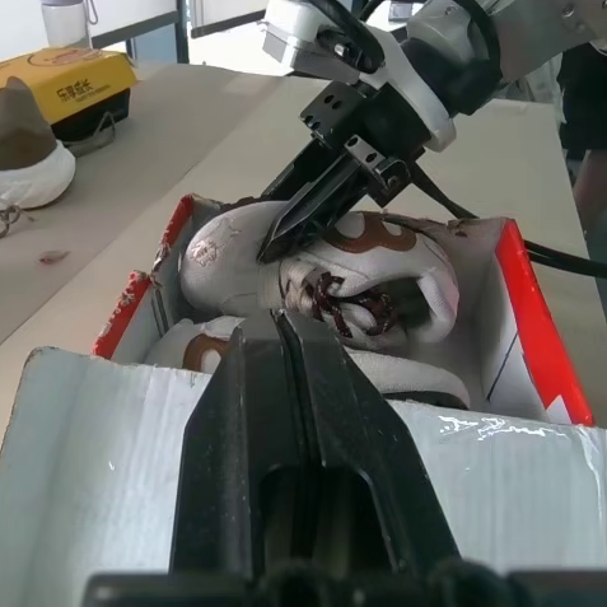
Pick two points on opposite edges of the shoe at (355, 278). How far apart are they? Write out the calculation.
Physical size ≈ 14.3 cm
Edge pixels: (185, 250), (457, 295)
Size in pixels = √((457 − 185)² + (295 − 250)²) = 276 px
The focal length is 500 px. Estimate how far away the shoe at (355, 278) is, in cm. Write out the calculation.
Depth = focal length × physical size / size in pixels = 500 × 14.3 / 276 = 25.9 cm
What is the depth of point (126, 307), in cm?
22.4
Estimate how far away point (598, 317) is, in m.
0.332
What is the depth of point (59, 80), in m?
0.471
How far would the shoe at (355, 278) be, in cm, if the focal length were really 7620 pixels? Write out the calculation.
Depth = focal length × physical size / size in pixels = 7620 × 14.3 / 276 = 394.8 cm
